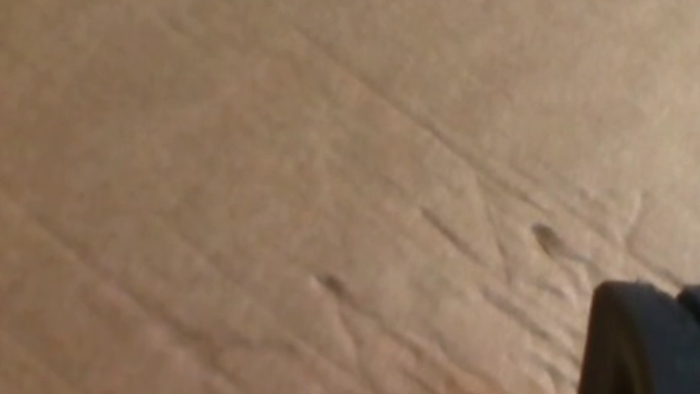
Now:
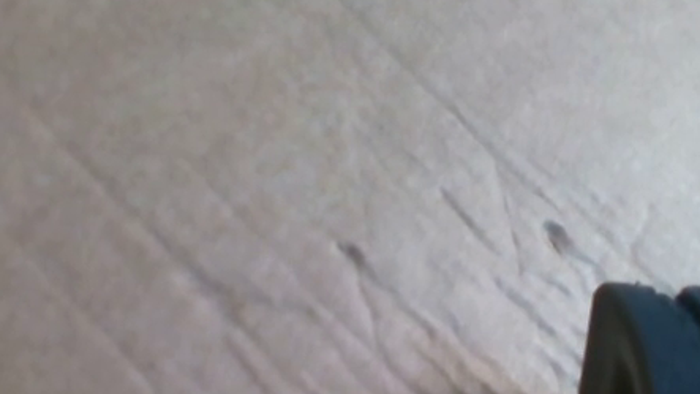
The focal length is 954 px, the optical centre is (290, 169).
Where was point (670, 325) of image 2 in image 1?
on the gripper
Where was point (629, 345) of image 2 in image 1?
on the gripper
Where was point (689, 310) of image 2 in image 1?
on the gripper
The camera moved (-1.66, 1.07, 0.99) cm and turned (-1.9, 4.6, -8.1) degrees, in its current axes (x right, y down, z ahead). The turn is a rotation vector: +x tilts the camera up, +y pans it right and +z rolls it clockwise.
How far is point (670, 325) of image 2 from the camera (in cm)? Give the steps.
In image 1: it moves with the camera, so can't triangulate
Estimated depth ≈ 10.5 cm
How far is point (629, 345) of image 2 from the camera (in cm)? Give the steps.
In image 1: it moves with the camera, so can't triangulate
Estimated depth ≈ 10.1 cm
